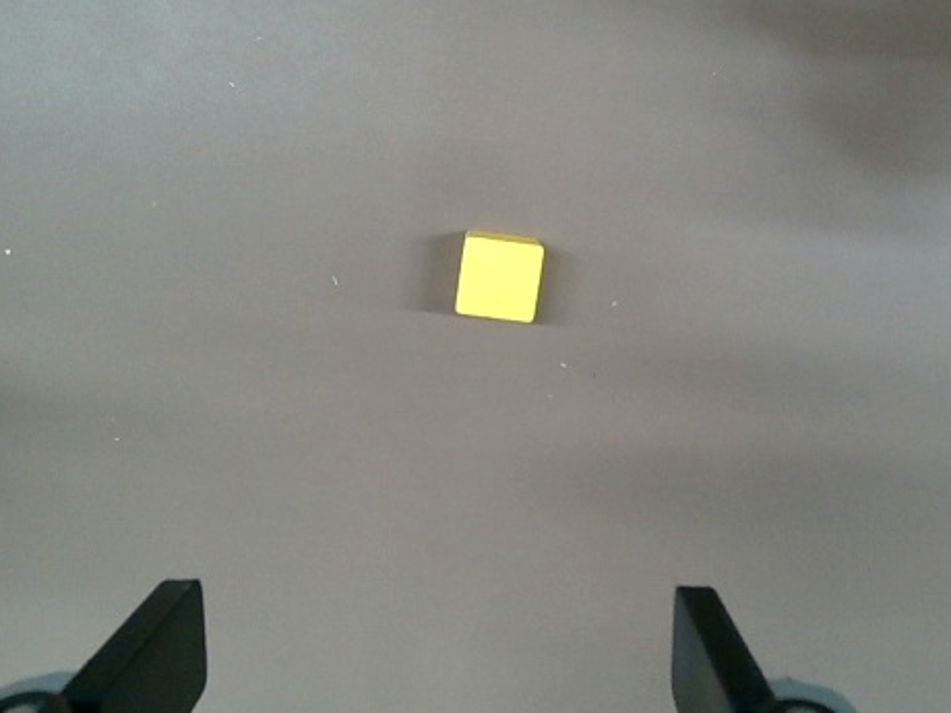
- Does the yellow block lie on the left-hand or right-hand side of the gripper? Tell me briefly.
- Confirmed: right.
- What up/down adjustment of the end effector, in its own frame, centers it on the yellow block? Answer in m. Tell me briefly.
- Shift 0.051 m up to line up.
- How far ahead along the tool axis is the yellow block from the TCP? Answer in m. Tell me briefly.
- Around 0.345 m to go.
